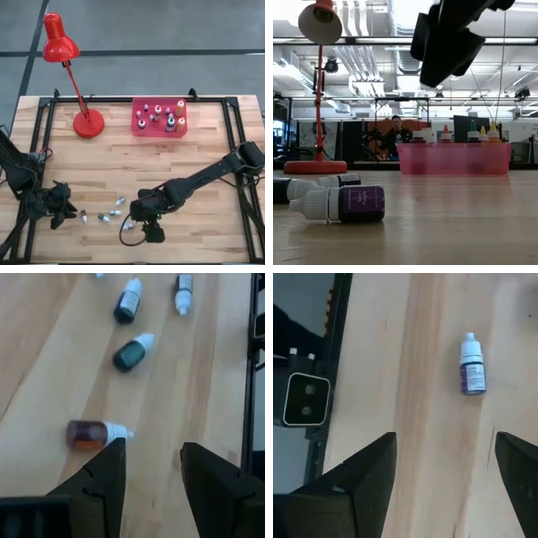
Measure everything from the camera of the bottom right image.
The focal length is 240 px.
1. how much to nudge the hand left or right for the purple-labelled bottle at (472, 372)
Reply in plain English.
Measured left/right from the fingertips, the purple-labelled bottle at (472, 372) sits 2.2 centimeters to the right.
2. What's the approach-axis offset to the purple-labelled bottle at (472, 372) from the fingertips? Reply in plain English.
To be level with the purple-labelled bottle at (472, 372), the gripper must still advance 8.0 centimeters.
